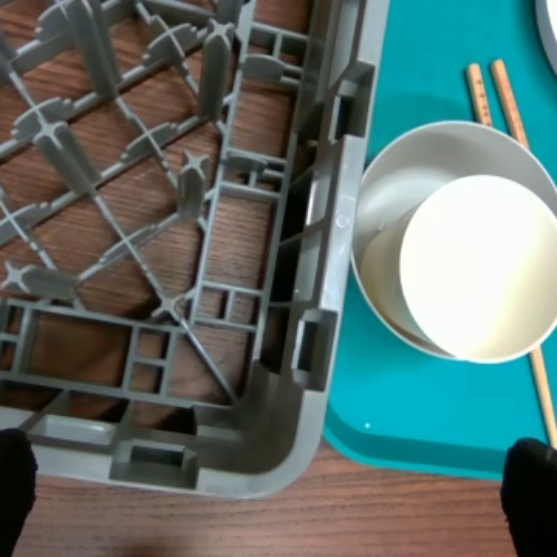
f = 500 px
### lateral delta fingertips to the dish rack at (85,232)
Just about 9.6 centimetres left.

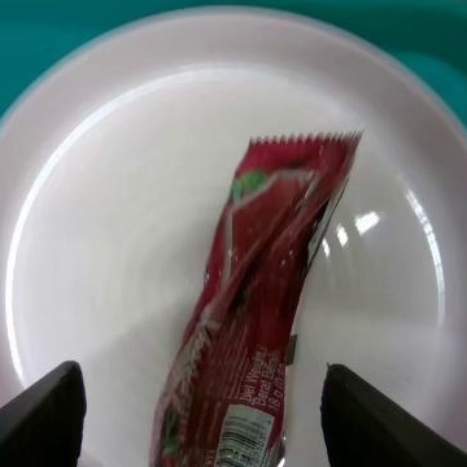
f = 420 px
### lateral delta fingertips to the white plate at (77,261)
Just about 4.6 centimetres left.

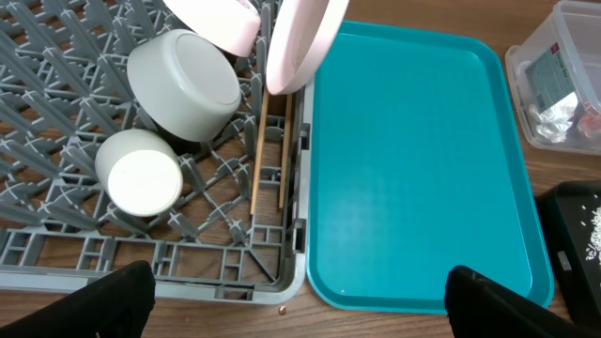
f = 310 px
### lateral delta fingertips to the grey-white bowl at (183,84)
Just about 10.5 centimetres left.

